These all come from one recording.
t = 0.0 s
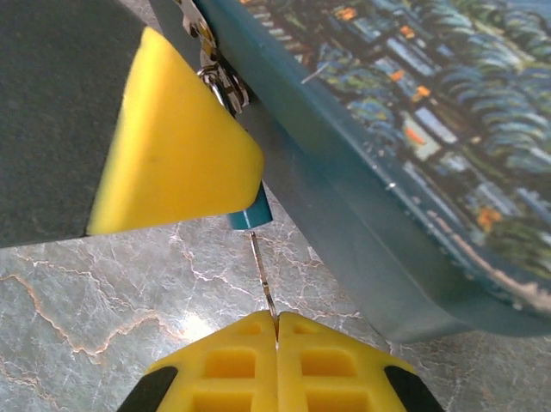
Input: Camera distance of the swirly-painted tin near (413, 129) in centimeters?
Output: Roughly 4.3 cm.
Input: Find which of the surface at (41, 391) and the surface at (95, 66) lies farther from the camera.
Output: The surface at (41, 391).
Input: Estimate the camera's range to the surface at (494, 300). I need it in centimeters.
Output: Roughly 3.5 cm.
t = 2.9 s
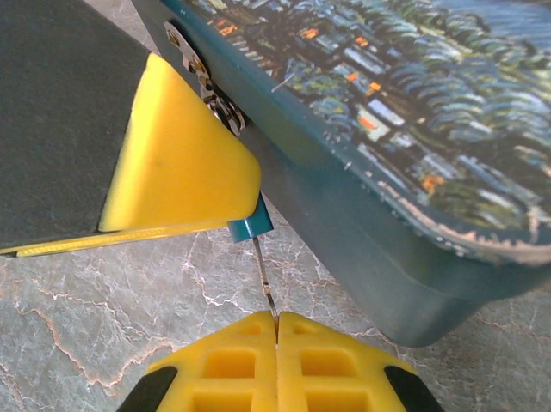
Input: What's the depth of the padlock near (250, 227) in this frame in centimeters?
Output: Roughly 8.8 cm.
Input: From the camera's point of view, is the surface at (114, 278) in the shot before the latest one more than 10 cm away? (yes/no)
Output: Yes.
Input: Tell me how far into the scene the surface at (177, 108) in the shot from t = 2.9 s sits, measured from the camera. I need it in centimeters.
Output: Roughly 6.5 cm.
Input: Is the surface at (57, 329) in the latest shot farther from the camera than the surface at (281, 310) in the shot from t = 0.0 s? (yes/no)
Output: Yes.
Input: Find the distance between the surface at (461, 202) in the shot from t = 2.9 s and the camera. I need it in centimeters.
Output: Roughly 4.0 cm.
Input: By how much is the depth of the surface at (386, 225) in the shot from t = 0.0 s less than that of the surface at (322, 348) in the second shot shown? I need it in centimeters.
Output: 2.4 cm.
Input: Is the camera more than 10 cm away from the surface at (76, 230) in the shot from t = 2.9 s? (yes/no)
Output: No.
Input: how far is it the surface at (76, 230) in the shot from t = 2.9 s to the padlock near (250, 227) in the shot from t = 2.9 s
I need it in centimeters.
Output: Roughly 4.2 cm.
